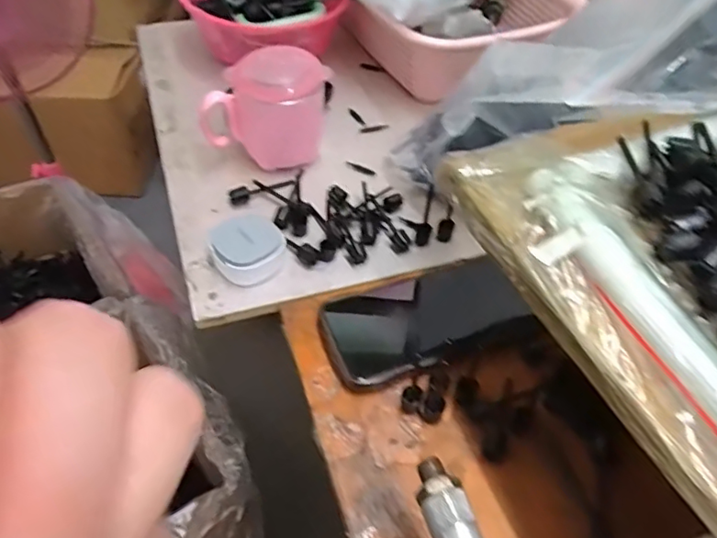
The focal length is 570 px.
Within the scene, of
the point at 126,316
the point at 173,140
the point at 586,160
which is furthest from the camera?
the point at 126,316

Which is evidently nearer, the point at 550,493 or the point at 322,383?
the point at 550,493

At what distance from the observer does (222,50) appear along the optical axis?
25.00 inches

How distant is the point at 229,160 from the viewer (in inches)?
21.62

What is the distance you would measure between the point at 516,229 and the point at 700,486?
0.143 meters

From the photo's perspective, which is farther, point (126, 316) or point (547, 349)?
point (126, 316)

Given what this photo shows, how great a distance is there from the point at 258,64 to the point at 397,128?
0.174 meters

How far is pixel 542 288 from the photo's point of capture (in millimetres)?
289

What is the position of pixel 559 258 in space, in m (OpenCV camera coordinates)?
(0.102, -0.005, 0.291)

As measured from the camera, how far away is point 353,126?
61.3 cm

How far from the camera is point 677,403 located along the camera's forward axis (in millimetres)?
236

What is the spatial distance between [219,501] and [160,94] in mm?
446

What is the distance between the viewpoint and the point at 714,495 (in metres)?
0.216

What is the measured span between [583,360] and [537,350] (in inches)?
5.75

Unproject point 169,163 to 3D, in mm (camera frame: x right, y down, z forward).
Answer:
(-185, -103, 559)

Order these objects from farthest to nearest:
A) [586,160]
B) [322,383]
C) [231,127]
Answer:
1. [231,127]
2. [322,383]
3. [586,160]

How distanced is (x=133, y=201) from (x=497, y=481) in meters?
1.347

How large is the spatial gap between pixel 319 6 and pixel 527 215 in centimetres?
42.8

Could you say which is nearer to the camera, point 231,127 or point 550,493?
point 550,493

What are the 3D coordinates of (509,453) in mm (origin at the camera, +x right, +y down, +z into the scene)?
(96, 117, 364)

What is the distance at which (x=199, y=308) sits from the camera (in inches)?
17.53

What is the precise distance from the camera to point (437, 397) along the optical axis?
1.253 feet

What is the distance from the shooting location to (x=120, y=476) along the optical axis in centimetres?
8.1
